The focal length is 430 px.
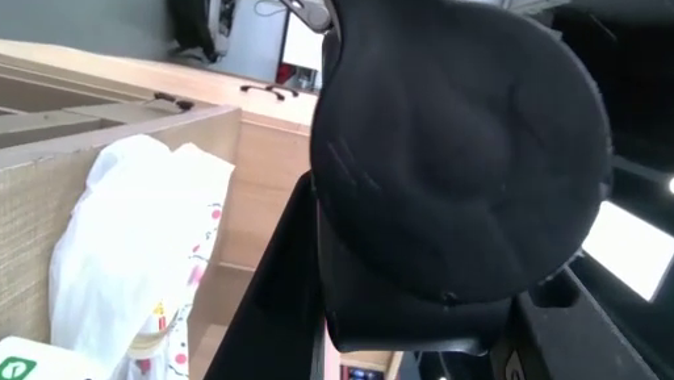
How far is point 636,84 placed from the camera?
4.098m

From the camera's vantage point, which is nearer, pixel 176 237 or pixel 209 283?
pixel 176 237

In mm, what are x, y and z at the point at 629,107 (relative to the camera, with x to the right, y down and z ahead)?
(2961, -839, 4177)

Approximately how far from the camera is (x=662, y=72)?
3.797 m

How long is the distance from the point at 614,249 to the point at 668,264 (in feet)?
1.849

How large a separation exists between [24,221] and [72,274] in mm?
46

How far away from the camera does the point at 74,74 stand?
32.58 inches

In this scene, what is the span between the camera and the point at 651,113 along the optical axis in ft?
12.858

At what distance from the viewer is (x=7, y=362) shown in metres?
0.250

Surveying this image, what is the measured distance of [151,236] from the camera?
31.5 cm

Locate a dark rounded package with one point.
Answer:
(465, 165)

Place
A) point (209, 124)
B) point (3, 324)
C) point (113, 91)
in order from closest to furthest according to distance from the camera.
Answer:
1. point (3, 324)
2. point (209, 124)
3. point (113, 91)

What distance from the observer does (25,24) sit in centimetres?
122.1

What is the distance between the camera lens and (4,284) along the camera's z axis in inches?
10.45

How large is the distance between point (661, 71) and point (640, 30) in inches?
17.12

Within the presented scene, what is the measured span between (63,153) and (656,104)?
482.7cm

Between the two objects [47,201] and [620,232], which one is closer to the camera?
[47,201]

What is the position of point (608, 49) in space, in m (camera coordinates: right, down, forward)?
(2.902, -1.502, 4.436)
